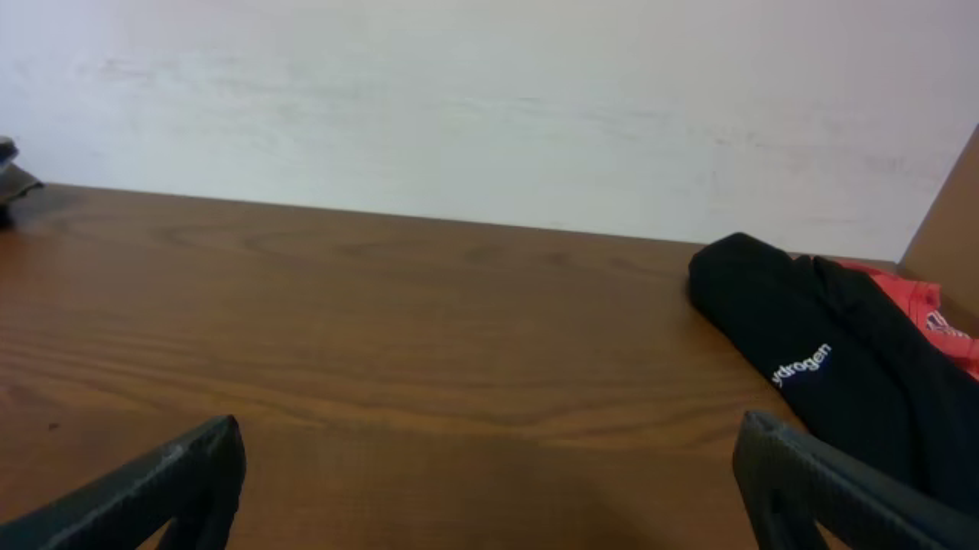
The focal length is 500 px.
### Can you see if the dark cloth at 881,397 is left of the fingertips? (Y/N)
N

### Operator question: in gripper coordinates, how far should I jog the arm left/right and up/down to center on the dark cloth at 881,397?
right: 29.3 centimetres and down: 16.5 centimetres

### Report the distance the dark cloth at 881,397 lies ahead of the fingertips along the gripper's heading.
22.4 centimetres

